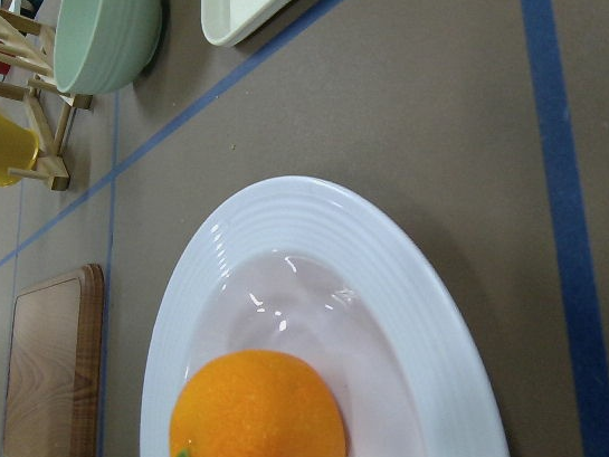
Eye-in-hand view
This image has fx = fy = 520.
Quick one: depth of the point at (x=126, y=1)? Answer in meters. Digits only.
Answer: 0.380
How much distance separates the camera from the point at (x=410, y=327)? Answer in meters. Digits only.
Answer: 0.153
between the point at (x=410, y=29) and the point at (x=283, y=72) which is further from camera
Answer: point at (x=283, y=72)
